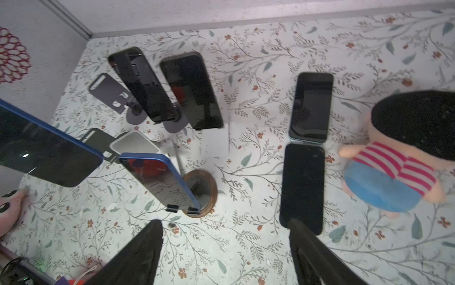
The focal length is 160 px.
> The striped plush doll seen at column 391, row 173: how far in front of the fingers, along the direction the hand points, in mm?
Around 106 mm.
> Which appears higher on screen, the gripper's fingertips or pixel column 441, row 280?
The gripper's fingertips.
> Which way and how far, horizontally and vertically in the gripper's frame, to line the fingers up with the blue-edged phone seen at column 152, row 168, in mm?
91 mm left, 35 mm down.
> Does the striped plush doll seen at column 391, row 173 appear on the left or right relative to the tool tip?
Right.
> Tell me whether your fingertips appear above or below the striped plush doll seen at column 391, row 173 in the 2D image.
Below.
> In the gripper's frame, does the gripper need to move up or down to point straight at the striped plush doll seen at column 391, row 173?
Down.
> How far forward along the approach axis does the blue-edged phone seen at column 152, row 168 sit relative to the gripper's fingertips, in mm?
Around 102 mm.
